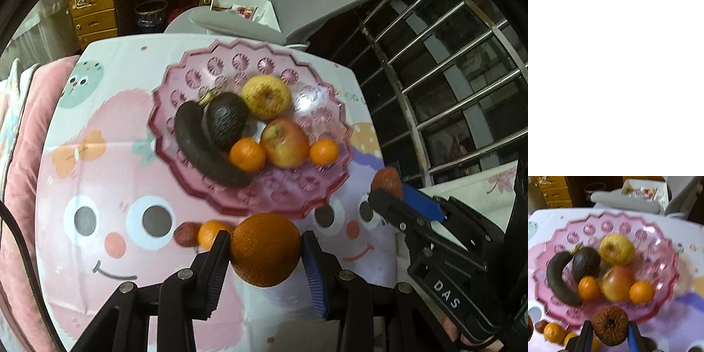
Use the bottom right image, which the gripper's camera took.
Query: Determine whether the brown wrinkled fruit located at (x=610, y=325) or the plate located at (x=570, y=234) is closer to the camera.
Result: In the comparison between the brown wrinkled fruit located at (x=610, y=325) and the plate located at (x=570, y=234), the closer to the camera is the brown wrinkled fruit.
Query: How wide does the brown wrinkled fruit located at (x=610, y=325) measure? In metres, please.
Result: The estimated width of the brown wrinkled fruit located at (x=610, y=325) is 0.028m.
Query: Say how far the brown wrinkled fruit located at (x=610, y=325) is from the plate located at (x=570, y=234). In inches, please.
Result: In the real scene, the brown wrinkled fruit located at (x=610, y=325) and the plate located at (x=570, y=234) are separated by 11.1in, point to point.
